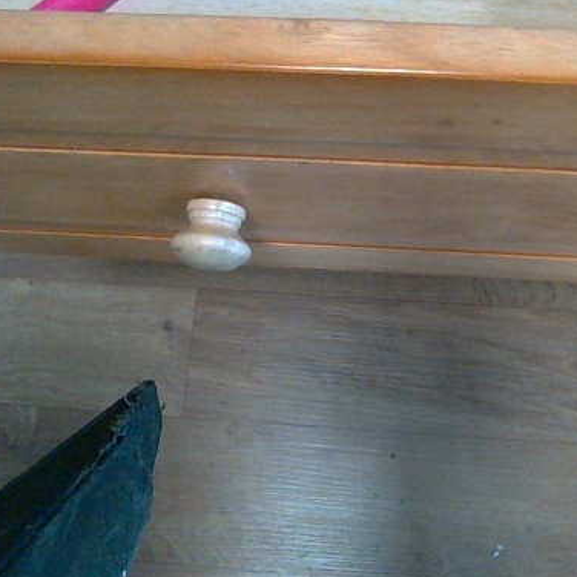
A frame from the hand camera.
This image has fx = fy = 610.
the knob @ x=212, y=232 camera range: 19 cm
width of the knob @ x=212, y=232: 2 cm
